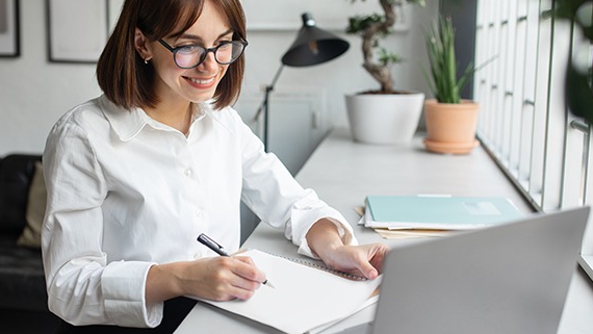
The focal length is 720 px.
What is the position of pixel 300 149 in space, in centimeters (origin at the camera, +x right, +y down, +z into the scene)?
(2, -9, 356)

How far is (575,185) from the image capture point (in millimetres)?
1761

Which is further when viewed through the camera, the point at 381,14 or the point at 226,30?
the point at 381,14

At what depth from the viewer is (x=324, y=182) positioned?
2.19m

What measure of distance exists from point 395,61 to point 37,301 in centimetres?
177

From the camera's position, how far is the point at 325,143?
3.02 m

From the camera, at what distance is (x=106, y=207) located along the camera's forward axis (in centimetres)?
137

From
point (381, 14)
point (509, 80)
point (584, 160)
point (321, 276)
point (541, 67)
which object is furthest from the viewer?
point (381, 14)

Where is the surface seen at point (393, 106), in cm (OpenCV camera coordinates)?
(39, -24, 289)

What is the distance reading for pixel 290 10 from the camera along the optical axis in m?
3.43

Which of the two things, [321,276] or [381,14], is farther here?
[381,14]

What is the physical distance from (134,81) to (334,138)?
1.80 m

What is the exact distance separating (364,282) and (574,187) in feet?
2.53

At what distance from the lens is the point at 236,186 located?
5.15 ft

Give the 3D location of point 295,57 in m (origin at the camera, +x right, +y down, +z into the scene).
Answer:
(0.00, -0.46, 3.07)

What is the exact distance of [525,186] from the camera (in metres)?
2.09

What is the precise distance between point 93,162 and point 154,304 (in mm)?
288

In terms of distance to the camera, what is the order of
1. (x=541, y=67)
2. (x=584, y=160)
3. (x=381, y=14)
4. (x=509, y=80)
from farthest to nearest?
(x=381, y=14), (x=509, y=80), (x=541, y=67), (x=584, y=160)

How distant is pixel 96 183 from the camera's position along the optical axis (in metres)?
1.31

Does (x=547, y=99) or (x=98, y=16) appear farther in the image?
(x=98, y=16)

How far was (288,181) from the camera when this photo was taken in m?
1.67

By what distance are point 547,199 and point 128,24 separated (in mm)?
1091

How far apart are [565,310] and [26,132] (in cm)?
326
